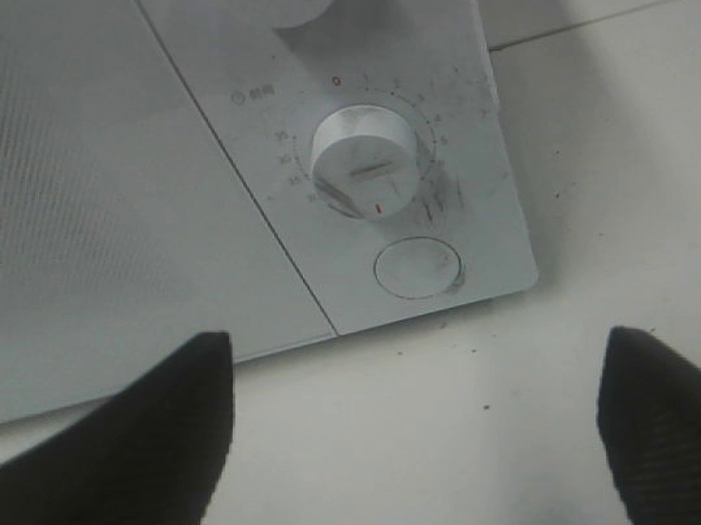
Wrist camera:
Question: How far from the camera would you say the door at pixel (104, 168) is?
Answer: 22.8 centimetres

Question: gripper aperture needed for the timer dial at pixel (366, 160)?
Answer: 3.4 centimetres

Question: How wide must the gripper open to fit around the round button at pixel (419, 269)?
Answer: 3.5 centimetres

Question: For this photo, is the timer dial at pixel (366, 160) or the round button at pixel (419, 269) closer to the camera?
Answer: The timer dial

